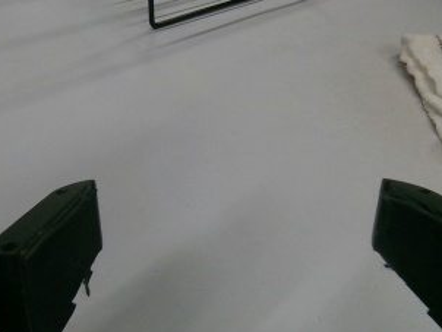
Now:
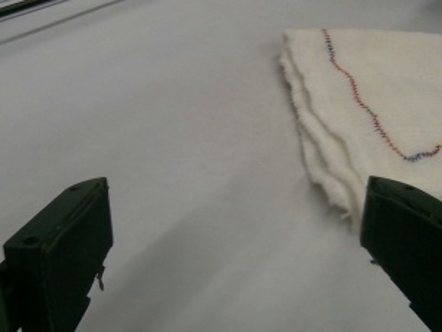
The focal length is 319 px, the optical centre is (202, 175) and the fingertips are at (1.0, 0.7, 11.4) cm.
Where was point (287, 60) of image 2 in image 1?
[408, 57]
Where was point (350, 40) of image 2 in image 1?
out of view
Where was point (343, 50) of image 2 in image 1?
out of view
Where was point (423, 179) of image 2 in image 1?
out of view
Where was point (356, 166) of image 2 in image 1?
out of view
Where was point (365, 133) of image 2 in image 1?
out of view
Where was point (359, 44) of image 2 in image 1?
out of view
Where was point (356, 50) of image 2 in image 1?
out of view
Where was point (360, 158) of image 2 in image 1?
out of view
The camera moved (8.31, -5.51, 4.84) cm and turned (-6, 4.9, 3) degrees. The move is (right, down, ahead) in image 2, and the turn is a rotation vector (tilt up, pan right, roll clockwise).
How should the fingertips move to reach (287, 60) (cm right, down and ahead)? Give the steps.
Same point in image 1: (408, 57)
Lens distortion: small
Without the rotation = (408, 57) rotated by (6, -4.9, -3) degrees = (372, 14)
Disparity in x = 372 - 287 = 85 px
Pixels from centre = 372 - 202 = 170 px
Depth = (focal length × move right - pixels from centre × move ahead) / disparity = (319 × 8.31 - 170 × 4.84) / 85 = (2650.89 - 822.8) / 85 = 1828.09 / 85 = 21.5 cm
Right of the camera = (x - centre x) × depth / focal length = (287 - 202) × 21.5 / 319 = 5.7 cm
Down from the camera = (y - centre y) × depth / focal length = (60 - 175) × 21.5 / 319 = -7.8 cm
Offset = (right, down, depth) - fingertips = (5.7, -7.8, 21.5) - (1.0, 0.7, 11.4) = (4.7, -8.5, 10.1) cm
Between the fingers? no
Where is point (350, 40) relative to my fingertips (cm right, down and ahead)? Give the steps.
Same point in image 1: out of view, so can't triangulate
Depth by eye ≈ 22.0 cm
Right of the camera ≈ 10.3 cm
Down from the camera ≈ -9.5 cm
Offset = (right, down, depth) - fingertips = (10.3, -9.5, 22.0) - (1.0, 0.7, 11.4) = (9.3, -10.2, 10.6) cm
Between the fingers? no
